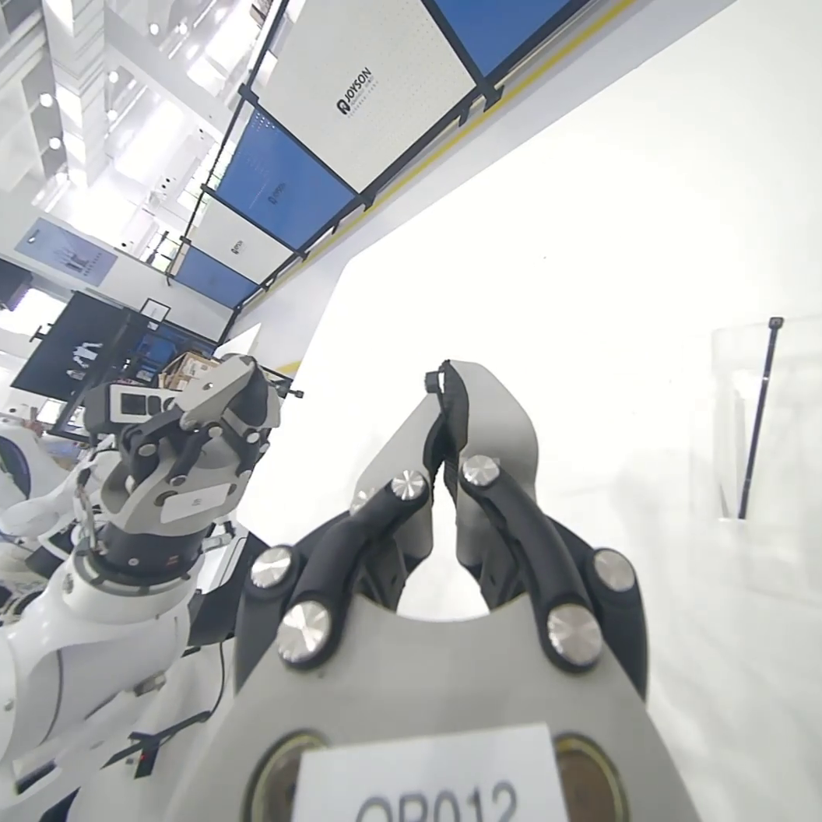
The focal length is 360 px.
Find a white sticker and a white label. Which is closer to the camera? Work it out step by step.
White sticker: at (187, 504), depth ~ 22.5 cm
White label: at (482, 774), depth ~ 4.5 cm
Compare the depths: 4.5 < 22.5
Closer: white label
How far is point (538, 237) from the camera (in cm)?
36.3
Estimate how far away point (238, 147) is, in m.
2.652
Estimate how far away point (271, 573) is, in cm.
6.9
